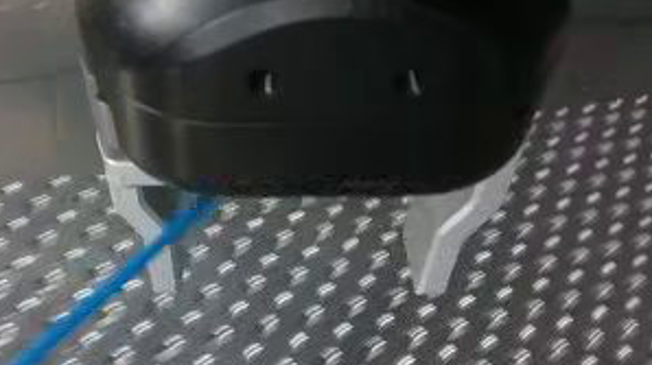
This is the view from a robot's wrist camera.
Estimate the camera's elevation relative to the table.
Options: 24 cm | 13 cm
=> 24 cm
